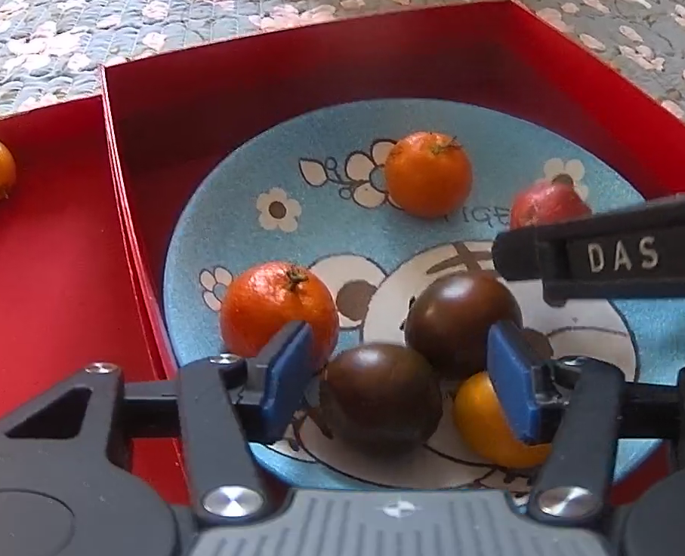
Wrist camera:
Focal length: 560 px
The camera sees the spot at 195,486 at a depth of 0.069 meters.
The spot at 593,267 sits 0.112 meters from the camera.
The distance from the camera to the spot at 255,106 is 0.275 meters.
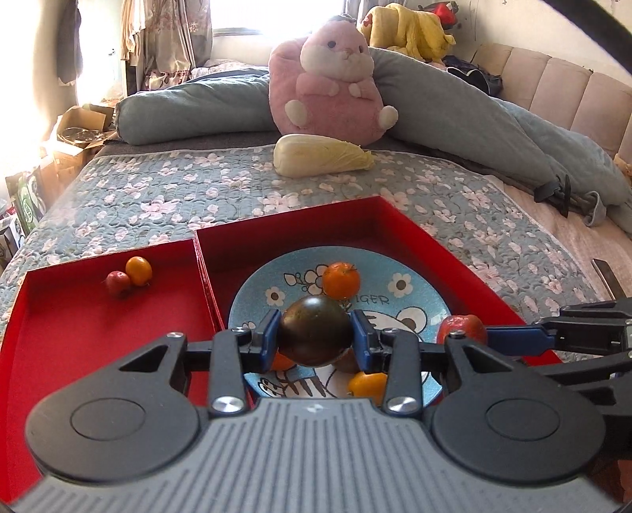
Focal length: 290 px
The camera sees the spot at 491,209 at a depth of 0.522 meters.
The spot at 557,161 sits 0.660 meters from the camera.
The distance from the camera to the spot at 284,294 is 0.299 meters.
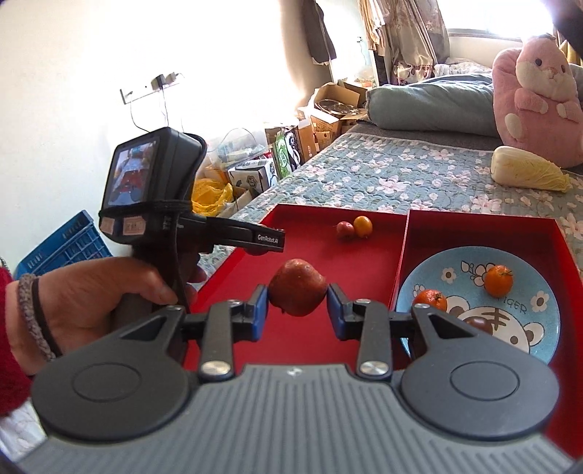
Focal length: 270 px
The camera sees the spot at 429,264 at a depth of 0.307 meters.
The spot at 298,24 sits 1.836 meters from the camera.
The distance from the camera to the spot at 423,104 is 0.713 meters.
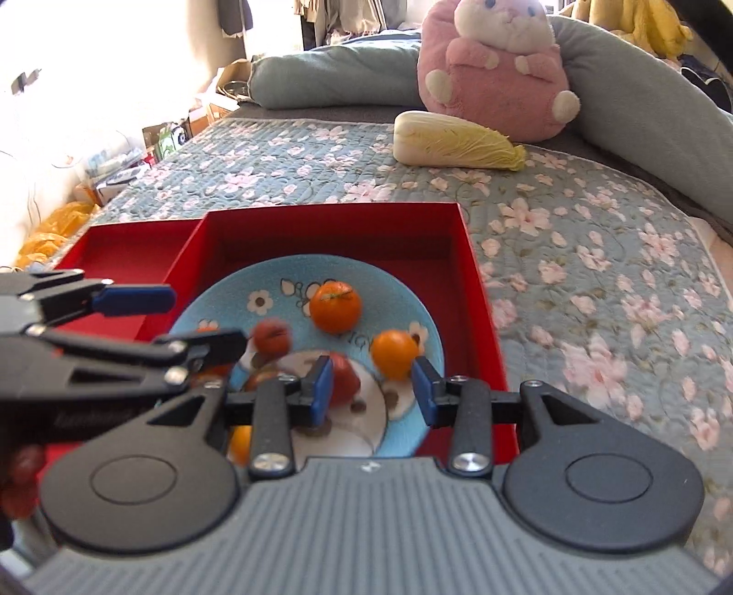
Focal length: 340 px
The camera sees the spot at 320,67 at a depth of 0.664 meters.
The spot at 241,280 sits 0.276 meters from the camera.
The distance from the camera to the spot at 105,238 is 0.358 meters.
